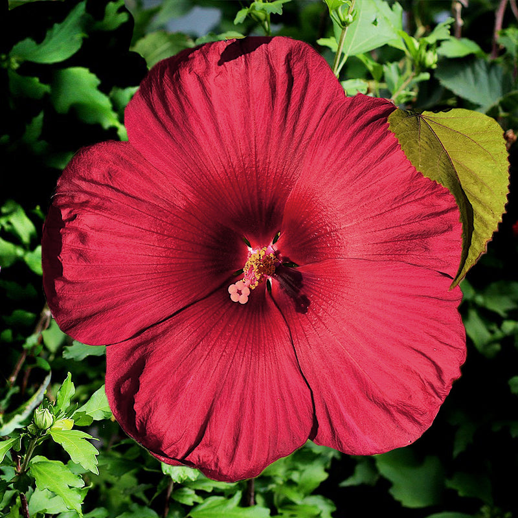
### From where this photo was taken, how far away is the hibiscus petal seen at [236, 123] (meters)? Tell me briefly.
Looks like 0.376 meters.

### Looking at this photo, what's the depth of the small green leaflet seen at [460, 168] (meters)? Answer in a sentence.
I'd estimate 0.358 meters.

### How much distance separates the camera from pixel [393, 180] (meters)? Tell me briefly.
About 0.384 meters.

### What's the as-the-crow-flies distance from the hibiscus petal seen at [236, 123] to the small green leaflet seen at [460, 168] (meters)? Answer in a sentence.
My estimate is 0.102 meters.

### What's the length of the vector from pixel [190, 102] to pixel [393, 180] (meters)? Tell me briefly.
About 0.100 meters.

### Pixel [430, 315] from pixel [219, 78], distance (meters)? Tell me briefly.
About 0.148 meters, straight-line.

### What's the camera's distance to pixel [219, 78] (meters)? Answer in a sentence.
I'd estimate 0.366 meters.

